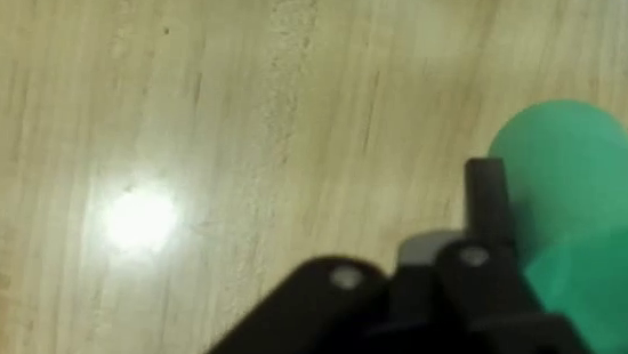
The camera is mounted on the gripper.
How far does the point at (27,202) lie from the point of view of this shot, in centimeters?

33.8 cm

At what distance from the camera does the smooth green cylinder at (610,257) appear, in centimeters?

13.3 cm

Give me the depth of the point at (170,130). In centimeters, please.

32.0 cm

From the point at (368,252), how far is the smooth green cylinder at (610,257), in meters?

0.185 m

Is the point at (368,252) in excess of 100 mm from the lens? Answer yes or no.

yes

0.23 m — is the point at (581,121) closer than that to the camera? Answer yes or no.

yes

